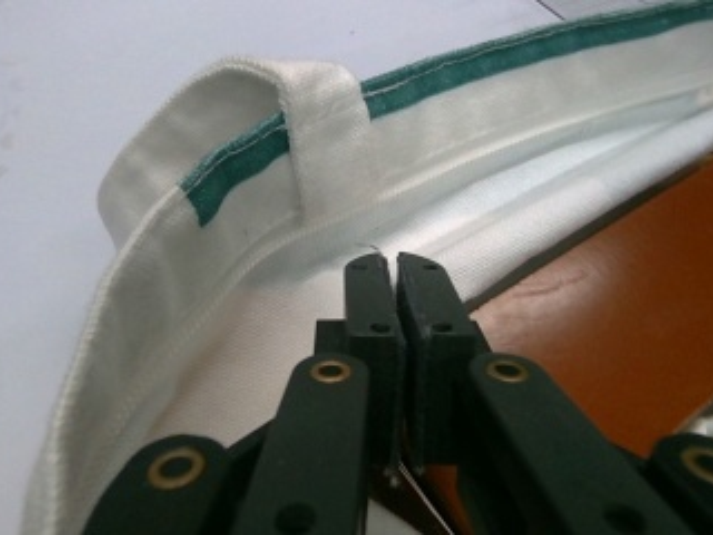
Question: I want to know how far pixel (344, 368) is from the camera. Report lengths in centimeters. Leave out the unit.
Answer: 7.3

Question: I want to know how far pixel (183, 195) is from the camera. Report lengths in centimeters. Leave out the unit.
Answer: 11.5

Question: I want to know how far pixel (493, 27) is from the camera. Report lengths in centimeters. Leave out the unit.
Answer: 29.1

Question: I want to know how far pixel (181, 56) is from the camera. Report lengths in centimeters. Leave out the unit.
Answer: 27.3

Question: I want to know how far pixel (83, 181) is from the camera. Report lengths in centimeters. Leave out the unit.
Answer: 21.7

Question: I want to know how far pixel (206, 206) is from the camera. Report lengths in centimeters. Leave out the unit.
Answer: 12.3

